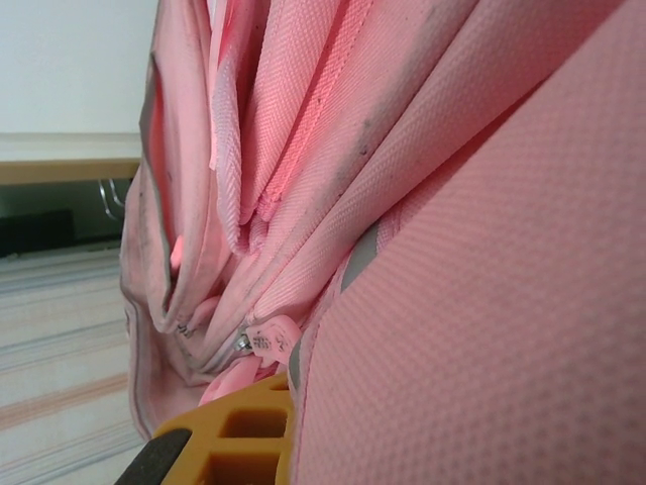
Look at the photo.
<question>which is nearer, the spot at pixel <27, 181> or the spot at pixel <291, 439></question>
<answer>spot at pixel <291, 439></answer>
<question>Along the viewing direction, how far away is the spot at pixel <30, 302>, in m? Round it. Just the number.</question>
<answer>0.73</answer>
<question>What's the camera's distance to the spot at pixel <58, 53>, in m? Round it. Just the number.</question>
<answer>0.46</answer>
<question>Please identify which of the spot at pixel <96, 116> and the spot at pixel <19, 67> is nearest the camera.</question>
<answer>spot at pixel <19, 67></answer>
<question>What distance is the spot at pixel <95, 258> from the camera at, in m? Round it. Just the number.</question>
<answer>0.81</answer>
